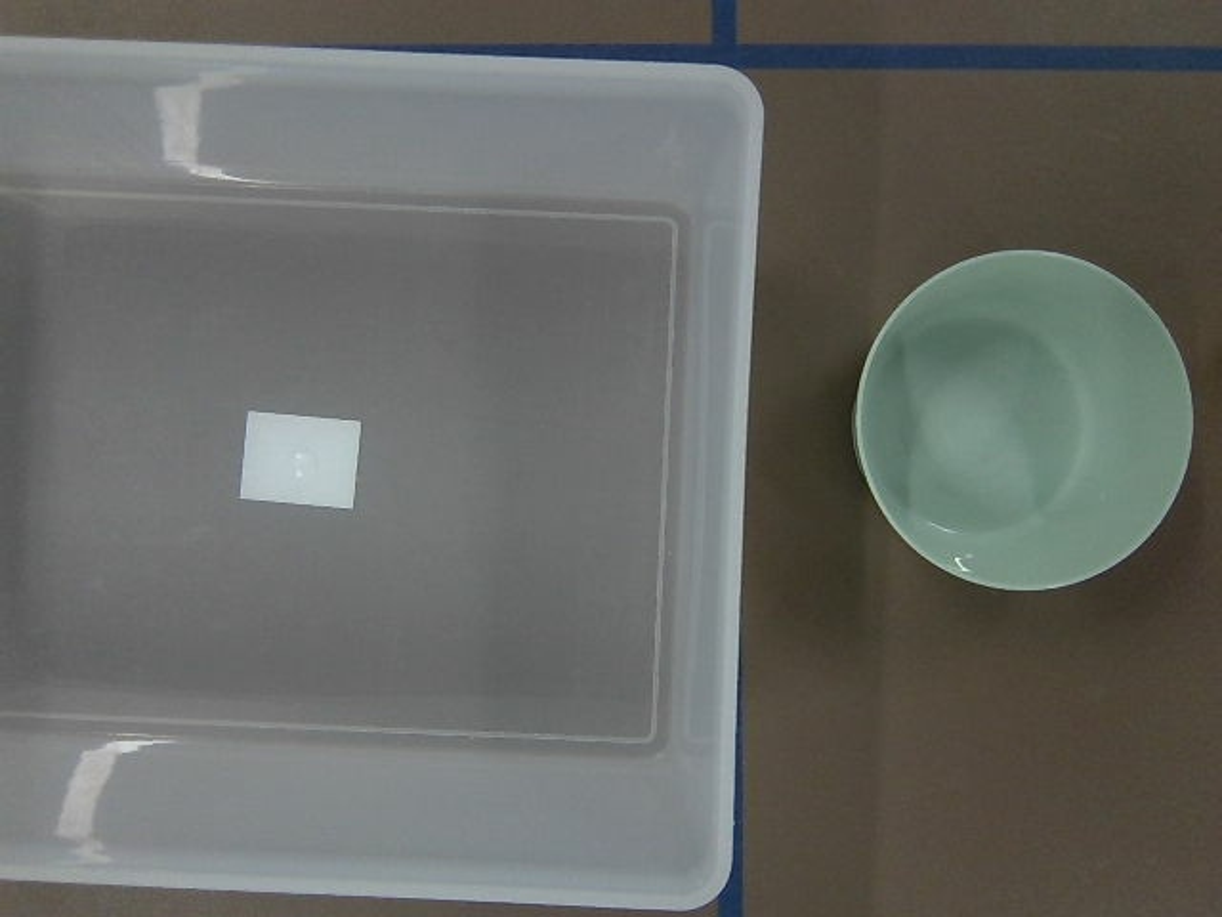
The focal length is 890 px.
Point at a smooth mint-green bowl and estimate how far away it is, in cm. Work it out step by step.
Location: (1024, 409)
Edges: (949, 570), (1099, 270)
Size in pixels = √((1099 - 949)² + (570 - 270)²) = 335 px
Physical size ≈ 12.3 cm
Distance from the camera = focal length × physical size / size in pixels = 890 × 12.3 / 335 = 32.7 cm
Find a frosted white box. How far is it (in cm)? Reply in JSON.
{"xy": [455, 686], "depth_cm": 35.0}
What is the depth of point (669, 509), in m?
0.351
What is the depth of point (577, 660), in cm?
35.0
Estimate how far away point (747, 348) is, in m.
0.254
